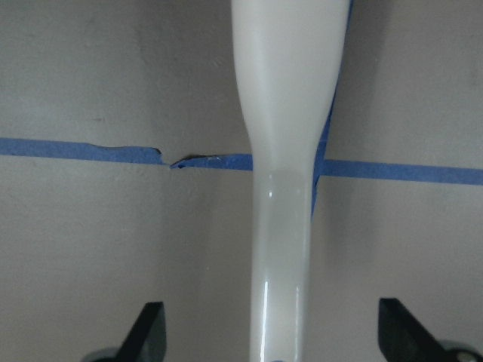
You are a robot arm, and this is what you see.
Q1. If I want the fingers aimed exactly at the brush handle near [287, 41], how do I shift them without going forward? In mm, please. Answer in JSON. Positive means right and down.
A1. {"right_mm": 3, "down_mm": -109}

